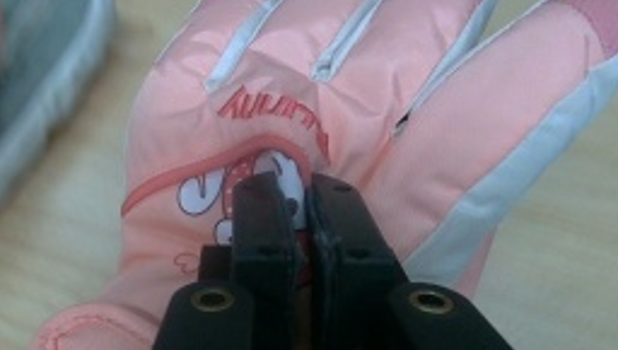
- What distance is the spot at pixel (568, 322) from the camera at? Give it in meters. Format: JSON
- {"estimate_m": 0.193}
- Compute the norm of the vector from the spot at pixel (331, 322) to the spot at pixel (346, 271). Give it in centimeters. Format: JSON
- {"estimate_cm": 0.9}
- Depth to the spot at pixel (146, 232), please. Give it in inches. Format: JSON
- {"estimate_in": 5.4}
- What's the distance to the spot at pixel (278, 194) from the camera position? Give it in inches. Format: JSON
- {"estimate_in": 3.9}
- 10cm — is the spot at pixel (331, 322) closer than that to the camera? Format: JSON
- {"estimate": true}
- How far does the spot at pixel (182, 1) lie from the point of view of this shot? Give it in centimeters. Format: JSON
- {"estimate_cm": 24.0}
